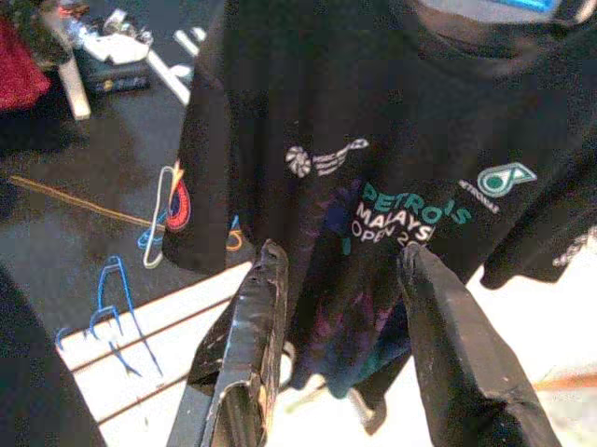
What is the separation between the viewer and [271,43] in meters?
0.281

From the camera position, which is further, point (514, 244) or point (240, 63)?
point (514, 244)

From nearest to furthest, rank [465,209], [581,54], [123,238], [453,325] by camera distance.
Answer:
[453,325], [581,54], [465,209], [123,238]

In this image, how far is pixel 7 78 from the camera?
2.851ft

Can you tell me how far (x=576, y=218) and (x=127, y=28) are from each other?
138.3 centimetres

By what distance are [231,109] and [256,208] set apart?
135 mm

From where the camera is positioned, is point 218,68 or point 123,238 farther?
point 123,238

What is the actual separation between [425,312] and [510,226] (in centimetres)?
36.7

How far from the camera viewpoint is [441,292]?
82 millimetres

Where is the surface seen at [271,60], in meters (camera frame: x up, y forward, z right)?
(0.126, 0.291, -0.024)

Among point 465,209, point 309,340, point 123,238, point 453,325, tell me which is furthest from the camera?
point 123,238

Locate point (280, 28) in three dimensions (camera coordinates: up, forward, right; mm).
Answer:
(141, 273, -17)

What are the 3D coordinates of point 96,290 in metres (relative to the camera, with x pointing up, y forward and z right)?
(-0.151, 0.838, -0.461)

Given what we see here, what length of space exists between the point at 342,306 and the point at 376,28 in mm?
367

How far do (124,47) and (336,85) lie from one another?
3.900ft

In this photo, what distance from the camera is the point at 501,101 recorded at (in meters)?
0.299

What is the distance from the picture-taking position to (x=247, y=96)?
0.315 m

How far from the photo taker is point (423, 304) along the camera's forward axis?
0.086m

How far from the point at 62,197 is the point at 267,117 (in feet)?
2.692

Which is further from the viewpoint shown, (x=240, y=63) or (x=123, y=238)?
(x=123, y=238)

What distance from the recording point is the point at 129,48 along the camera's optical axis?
3.985 feet

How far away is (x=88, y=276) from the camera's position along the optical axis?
2.785 ft

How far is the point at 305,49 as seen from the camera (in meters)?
0.279
